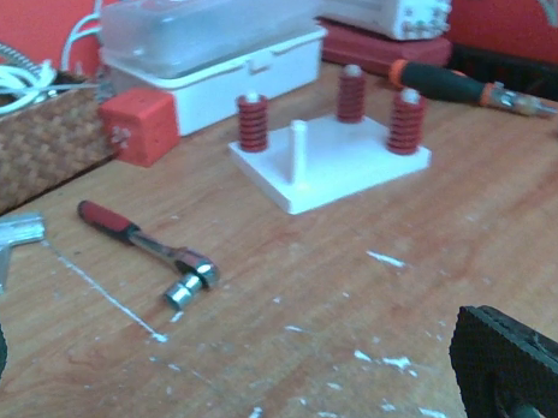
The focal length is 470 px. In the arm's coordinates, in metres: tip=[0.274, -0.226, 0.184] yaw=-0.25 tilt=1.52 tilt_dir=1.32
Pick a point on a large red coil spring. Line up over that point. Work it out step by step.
Large red coil spring: pixel (350, 112)
Spot straight below the gripper: below the image
Gap right in the image ≈ 0.124 m
Gap up in the image ≈ 0.398 m
Image right, in the arm's axes = (cos(yaw), sin(yaw)) = (cos(-0.25), sin(-0.25)) = (0.969, -0.247)
Image up, in the arm's axes = (-sin(yaw), cos(yaw)) = (0.247, 0.969)
Move = gap right · image right + gap up · image up = 0.124 · (0.969, -0.247) + 0.398 · (0.247, 0.969) = (0.218, 0.355) m
New position = tip + move = (0.274, -0.226) + (0.218, 0.355) = (0.492, 0.129) m
Length of the move = √(0.218² + 0.355²) = 0.417 m
Already lined up (within 0.02 m)? 0.417 ≥ 0.02, so no
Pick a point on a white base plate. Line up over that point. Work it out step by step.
White base plate: pixel (350, 160)
Spot straight below the gripper: below the image
Gap right in the image ≈ 0.109 m
Gap up in the image ≈ 0.324 m
Image right, in the arm's axes = (cos(yaw), sin(yaw)) = (cos(-0.25), sin(-0.25)) = (0.969, -0.247)
Image up, in the arm's axes = (-sin(yaw), cos(yaw)) = (0.247, 0.969)
Move = gap right · image right + gap up · image up = 0.109 · (0.969, -0.247) + 0.324 · (0.247, 0.969) = (0.186, 0.287) m
New position = tip + move = (0.274, -0.226) + (0.186, 0.287) = (0.460, 0.061) m
Length of the move = √(0.186² + 0.287²) = 0.342 m
Already lined up (within 0.02 m)? 0.342 ≥ 0.02, so no
